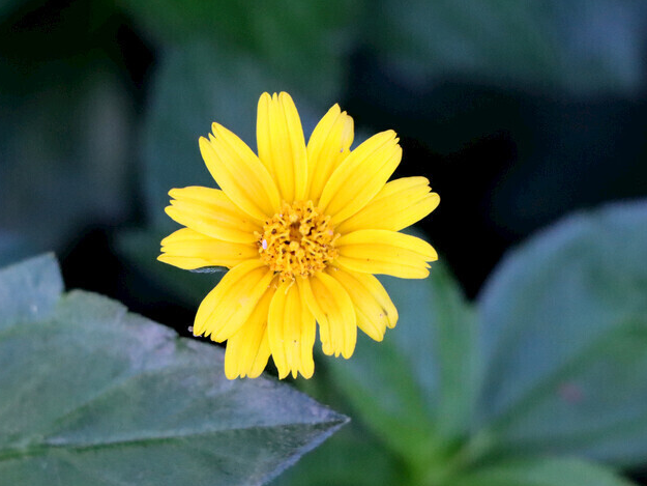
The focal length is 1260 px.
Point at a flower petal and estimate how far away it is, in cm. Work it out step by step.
Location: (283, 144)
Edge pixels: (267, 93), (295, 199)
Size in the image = sqrt((295 - 267)^2 + (199 - 93)^2) = 110 px
True size: about 1.0 cm
Depth = focal length * true size / size in the image = 1260 * 1.0 / 110 = 11.5 cm
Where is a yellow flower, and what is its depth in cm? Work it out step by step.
Location: (298, 237)
Edge pixels: (233, 377), (351, 120)
Size in the image = sqrt((351 - 233)^2 + (377 - 120)^2) = 283 px
True size: about 2.6 cm
Depth = focal length * true size / size in the image = 1260 * 2.6 / 283 = 11.6 cm
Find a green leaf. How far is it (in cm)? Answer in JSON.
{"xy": [623, 333], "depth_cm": 15.3}
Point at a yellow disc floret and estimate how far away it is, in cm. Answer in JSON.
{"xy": [296, 240], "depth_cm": 12.0}
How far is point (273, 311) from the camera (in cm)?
11.5
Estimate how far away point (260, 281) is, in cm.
11.9
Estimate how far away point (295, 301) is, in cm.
11.8
